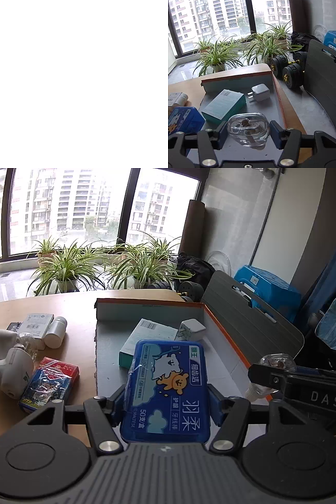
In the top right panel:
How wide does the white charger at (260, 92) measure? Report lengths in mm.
43 millimetres, roughly.
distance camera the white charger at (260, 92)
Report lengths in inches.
The depth is 13.5 inches.
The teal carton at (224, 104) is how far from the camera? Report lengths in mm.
The camera is 319 millimetres from the teal carton at (224, 104).
